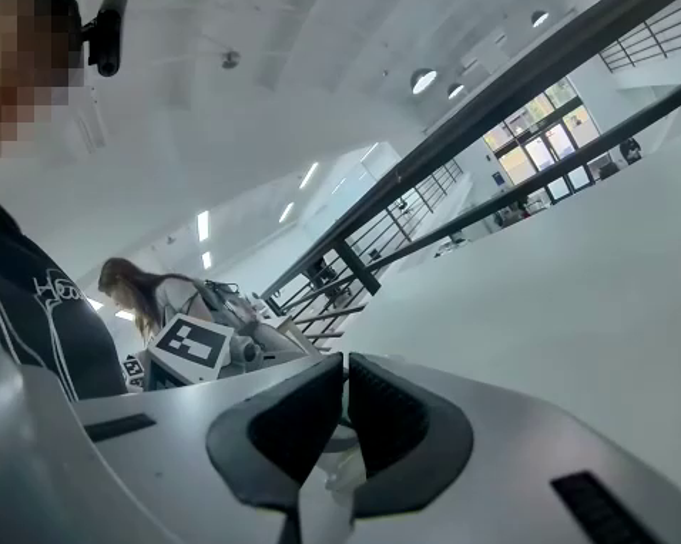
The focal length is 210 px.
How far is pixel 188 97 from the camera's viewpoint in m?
1.960

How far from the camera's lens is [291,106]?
3.016 metres

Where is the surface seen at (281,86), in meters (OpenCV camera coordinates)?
(-1.024, -3.068, 2.777)

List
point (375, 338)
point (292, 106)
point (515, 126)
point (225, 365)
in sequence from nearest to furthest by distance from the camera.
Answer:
1. point (225, 365)
2. point (375, 338)
3. point (292, 106)
4. point (515, 126)

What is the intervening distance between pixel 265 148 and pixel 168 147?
1.383 meters

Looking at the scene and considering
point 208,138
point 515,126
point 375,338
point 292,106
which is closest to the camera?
point 375,338

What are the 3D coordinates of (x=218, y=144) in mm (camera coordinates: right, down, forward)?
(-1679, -1695, 2412)

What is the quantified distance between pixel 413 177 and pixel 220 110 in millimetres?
3257

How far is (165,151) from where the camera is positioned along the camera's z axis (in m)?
1.968

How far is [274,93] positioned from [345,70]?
1.529 metres

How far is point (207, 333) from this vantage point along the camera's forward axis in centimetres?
19.2

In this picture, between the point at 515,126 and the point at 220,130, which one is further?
the point at 515,126

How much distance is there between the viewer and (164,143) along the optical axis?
6.346ft

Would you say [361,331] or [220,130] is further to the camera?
[220,130]

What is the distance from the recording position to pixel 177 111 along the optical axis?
6.383 feet

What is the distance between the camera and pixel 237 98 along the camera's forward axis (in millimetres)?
2418

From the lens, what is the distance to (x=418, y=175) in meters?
0.539

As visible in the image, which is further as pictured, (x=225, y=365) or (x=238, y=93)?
(x=238, y=93)

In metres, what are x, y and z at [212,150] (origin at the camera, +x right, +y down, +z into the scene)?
(-1.730, -1.593, 2.381)

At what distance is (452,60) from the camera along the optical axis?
3413mm

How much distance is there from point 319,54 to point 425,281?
4214mm

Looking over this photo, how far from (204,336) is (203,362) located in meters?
0.035

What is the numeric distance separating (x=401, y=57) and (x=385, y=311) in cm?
540.3
